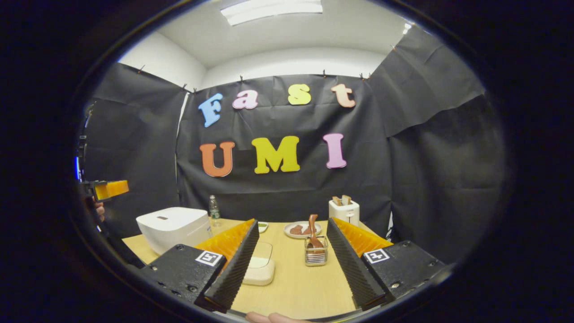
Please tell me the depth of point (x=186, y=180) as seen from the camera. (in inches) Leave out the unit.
40.0

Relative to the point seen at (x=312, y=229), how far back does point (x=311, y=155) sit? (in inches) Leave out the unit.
24.2

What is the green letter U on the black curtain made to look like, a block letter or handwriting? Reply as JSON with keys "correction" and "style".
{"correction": "The letter U is orange, not green.", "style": "block letter"}

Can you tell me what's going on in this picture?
A fisheye view shows two gripper jaws reaching over a light wooden table with containers, a plate and a small basket, in front of black curtains decorated with colourful letters.

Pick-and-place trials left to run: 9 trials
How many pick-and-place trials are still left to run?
9 trials

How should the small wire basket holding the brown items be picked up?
Grip it gently by its sides and keep it upright so nothing tips out.

